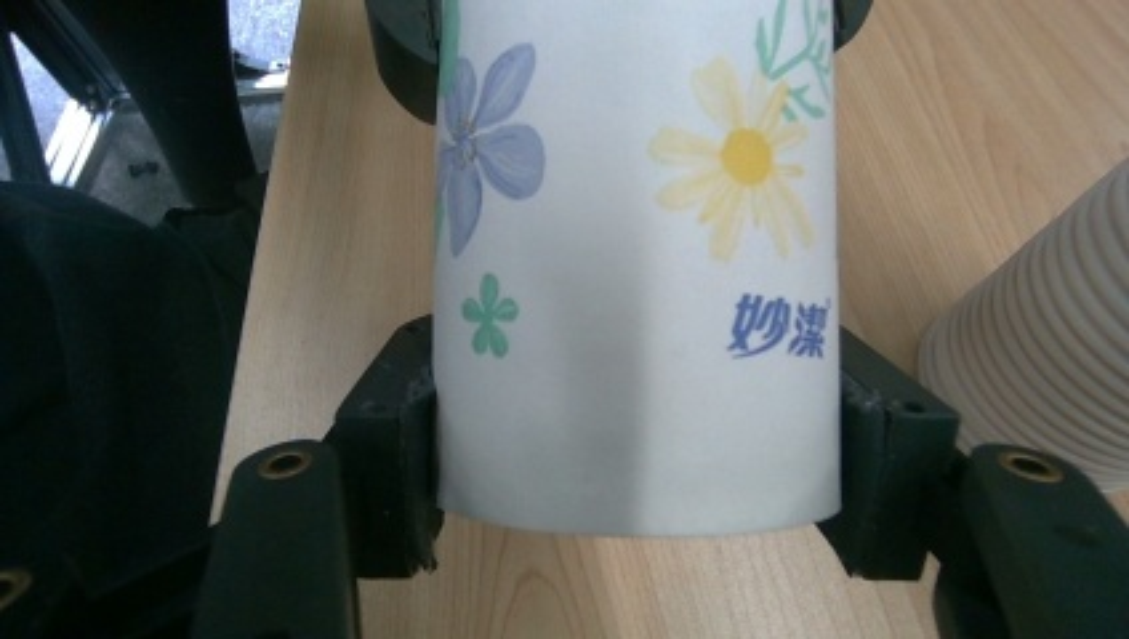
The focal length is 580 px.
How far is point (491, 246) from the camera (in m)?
0.069
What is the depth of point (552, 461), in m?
0.064
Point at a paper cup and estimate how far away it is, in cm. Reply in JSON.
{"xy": [637, 307], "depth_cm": 6.3}
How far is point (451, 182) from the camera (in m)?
0.074
